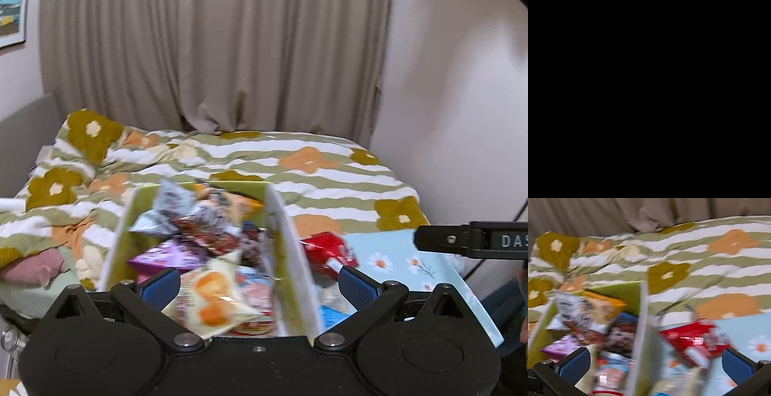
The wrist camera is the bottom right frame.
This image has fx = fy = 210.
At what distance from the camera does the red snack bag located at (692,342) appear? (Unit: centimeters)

35.8 centimeters

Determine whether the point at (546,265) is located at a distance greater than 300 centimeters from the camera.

No

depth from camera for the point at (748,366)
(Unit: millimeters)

93 millimeters

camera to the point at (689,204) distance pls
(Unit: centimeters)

129.3 centimeters

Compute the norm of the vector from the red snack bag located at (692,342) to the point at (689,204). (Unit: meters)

1.194 meters

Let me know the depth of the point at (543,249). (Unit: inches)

46.5 inches

